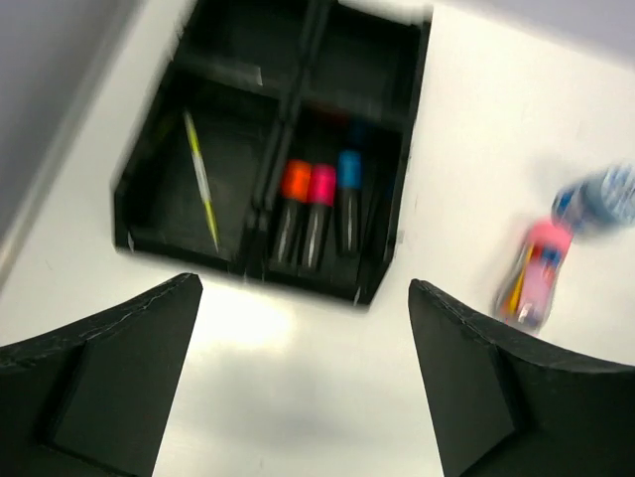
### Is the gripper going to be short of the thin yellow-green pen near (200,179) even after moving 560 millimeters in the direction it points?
No

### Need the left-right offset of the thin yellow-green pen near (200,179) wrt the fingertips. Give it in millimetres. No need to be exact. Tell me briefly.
Just about 118 millimeters to the left.

